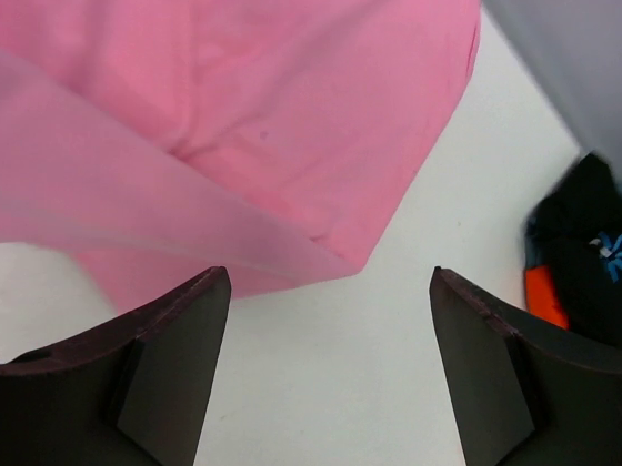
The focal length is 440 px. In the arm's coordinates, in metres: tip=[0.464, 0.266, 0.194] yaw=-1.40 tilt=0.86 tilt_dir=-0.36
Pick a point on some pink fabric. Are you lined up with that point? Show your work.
Pink fabric: at (191, 111)
Going straight down, the gripper lands at: (197, 214)
Gap right in the picture ≈ 0.000 m
Gap up in the picture ≈ 0.071 m
Picture right, in the arm's axes = (cos(yaw), sin(yaw)) = (cos(-1.40), sin(-1.40)) = (0.170, -0.985)
Picture up, in the arm's axes = (-sin(yaw), cos(yaw)) = (0.985, 0.170)
Move = gap right * picture right + gap up * picture up = 0.000 * (0.170, -0.985) + 0.071 * (0.985, 0.170) = (0.070, 0.012) m
New position = tip + move = (0.464, 0.266) + (0.070, 0.012) = (0.534, 0.278) m
Length of the move = sqrt(0.070^2 + 0.012^2) = 0.071 m
Lined up (within 0.02 m)? 0.071 >= 0.02, so no
